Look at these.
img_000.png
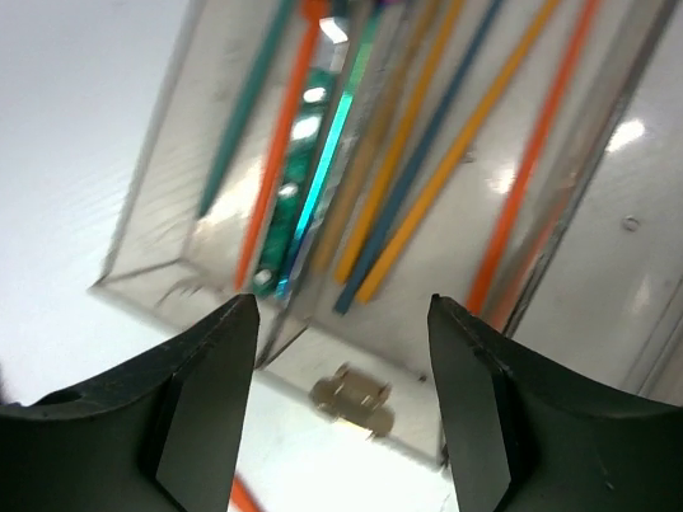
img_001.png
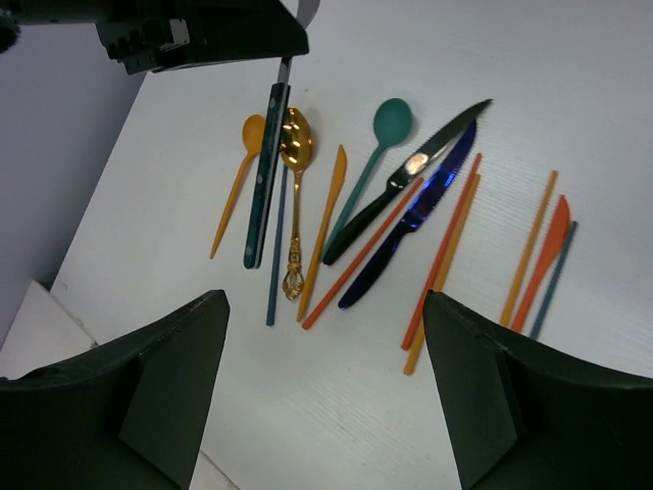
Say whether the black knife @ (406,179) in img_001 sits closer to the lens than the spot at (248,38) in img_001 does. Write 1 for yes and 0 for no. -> 0
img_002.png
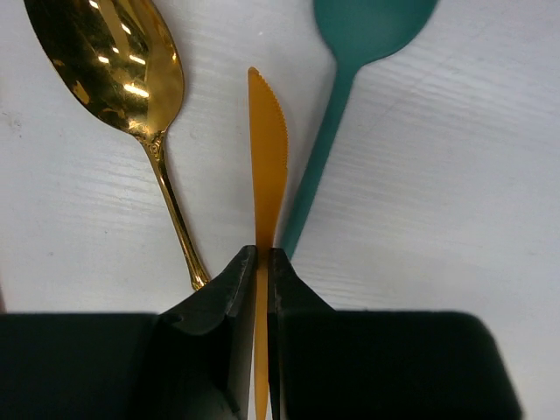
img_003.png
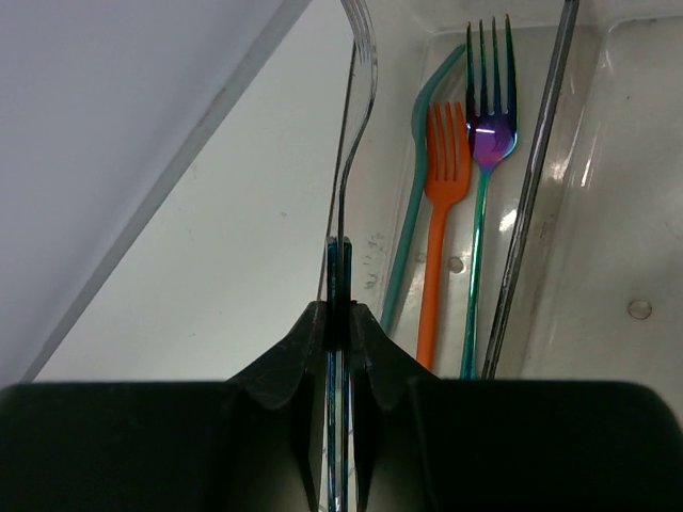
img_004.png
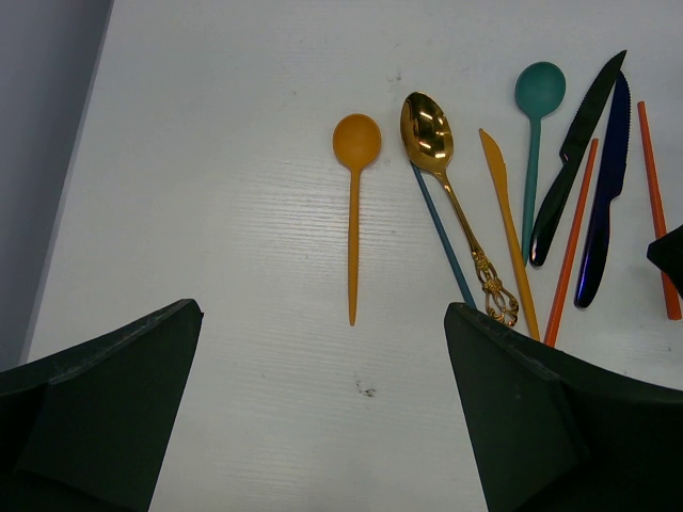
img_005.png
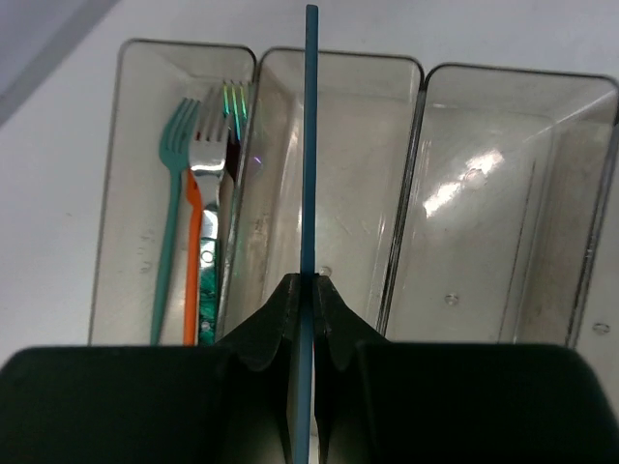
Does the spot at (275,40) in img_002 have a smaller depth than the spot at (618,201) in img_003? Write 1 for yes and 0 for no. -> 1
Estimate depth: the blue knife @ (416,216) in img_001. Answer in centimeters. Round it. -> 37
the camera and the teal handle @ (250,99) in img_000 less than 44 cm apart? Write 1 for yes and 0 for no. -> 1
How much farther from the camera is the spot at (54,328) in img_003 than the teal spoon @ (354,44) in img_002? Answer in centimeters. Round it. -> 40
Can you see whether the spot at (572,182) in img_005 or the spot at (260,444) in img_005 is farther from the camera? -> spot at (572,182) in img_005
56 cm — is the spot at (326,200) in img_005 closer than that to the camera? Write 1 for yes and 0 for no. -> 1
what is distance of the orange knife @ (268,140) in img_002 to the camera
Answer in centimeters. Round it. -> 13
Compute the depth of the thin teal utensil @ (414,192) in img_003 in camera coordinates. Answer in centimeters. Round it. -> 21
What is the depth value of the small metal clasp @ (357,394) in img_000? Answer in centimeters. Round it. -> 22
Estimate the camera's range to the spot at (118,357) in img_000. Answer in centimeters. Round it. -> 29
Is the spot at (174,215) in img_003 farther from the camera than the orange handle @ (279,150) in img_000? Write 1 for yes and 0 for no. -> 1
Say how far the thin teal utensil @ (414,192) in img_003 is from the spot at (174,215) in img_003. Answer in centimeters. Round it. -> 22
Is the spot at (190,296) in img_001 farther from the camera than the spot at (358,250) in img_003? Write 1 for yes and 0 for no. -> 1
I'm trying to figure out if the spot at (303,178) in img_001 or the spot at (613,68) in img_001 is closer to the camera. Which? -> spot at (613,68) in img_001
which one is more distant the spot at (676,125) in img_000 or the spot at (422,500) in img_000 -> spot at (422,500) in img_000
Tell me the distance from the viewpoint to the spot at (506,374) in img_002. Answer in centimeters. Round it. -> 3
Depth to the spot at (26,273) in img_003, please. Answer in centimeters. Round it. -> 41
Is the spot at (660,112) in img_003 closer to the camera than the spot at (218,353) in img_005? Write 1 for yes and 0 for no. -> 0
